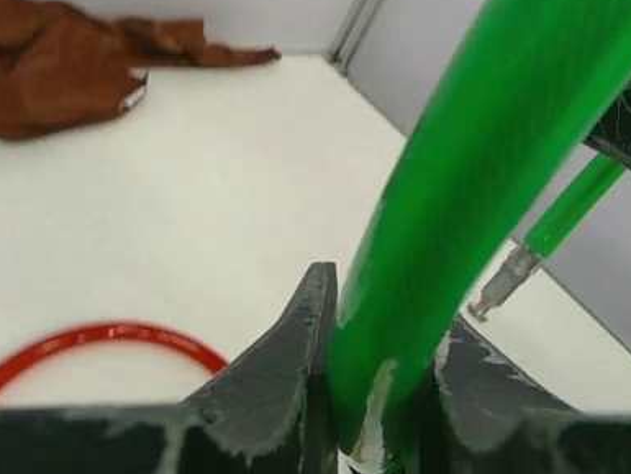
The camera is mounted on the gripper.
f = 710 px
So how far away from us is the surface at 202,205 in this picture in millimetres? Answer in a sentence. The surface at 202,205 is at a depth of 622mm.
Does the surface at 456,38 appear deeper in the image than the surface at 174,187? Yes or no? Yes.
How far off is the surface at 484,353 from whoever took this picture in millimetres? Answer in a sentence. From where the picture was taken, the surface at 484,353 is about 94mm away.
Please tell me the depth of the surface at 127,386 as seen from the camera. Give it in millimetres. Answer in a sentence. The distance between the camera and the surface at 127,386 comes out to 464mm.
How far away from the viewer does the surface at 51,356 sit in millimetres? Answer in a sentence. The surface at 51,356 sits 457mm from the camera.
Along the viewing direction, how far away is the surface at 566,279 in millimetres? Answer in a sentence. Measured from the camera, the surface at 566,279 is 861mm away.
